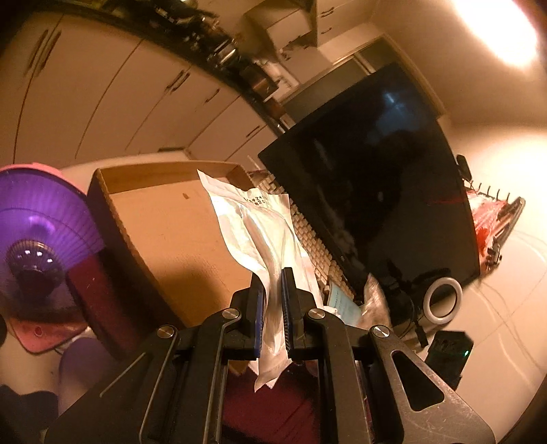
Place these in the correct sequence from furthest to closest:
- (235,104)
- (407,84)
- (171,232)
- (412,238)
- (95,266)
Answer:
(235,104), (412,238), (407,84), (171,232), (95,266)

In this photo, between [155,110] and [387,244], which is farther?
[155,110]

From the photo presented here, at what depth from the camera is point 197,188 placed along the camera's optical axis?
0.27m

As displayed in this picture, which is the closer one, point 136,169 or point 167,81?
point 136,169

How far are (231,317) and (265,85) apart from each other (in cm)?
172.9

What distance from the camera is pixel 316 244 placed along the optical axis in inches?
21.00

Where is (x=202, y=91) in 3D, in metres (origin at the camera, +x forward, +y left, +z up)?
(1.049, 0.404, 0.809)

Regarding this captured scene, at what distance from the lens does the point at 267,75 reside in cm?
134.5

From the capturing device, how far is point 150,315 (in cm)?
13.8

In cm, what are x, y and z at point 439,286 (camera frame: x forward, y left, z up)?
(47.1, -51.5, -18.4)

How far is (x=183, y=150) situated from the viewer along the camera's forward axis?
1.59 metres

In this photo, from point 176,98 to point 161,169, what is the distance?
106.9 centimetres

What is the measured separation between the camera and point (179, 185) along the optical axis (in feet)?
0.80

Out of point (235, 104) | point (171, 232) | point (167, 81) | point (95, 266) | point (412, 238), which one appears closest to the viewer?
point (95, 266)

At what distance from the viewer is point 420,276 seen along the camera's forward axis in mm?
511

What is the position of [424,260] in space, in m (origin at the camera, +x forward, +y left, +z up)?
(0.492, -0.452, -0.100)

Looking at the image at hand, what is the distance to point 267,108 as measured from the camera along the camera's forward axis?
1628 millimetres

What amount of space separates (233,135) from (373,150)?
133.0 cm

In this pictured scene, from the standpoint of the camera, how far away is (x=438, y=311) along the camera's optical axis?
1.577ft

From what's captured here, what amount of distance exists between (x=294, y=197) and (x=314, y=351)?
0.47 meters

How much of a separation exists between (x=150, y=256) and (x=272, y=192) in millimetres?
350

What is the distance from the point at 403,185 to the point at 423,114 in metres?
0.19
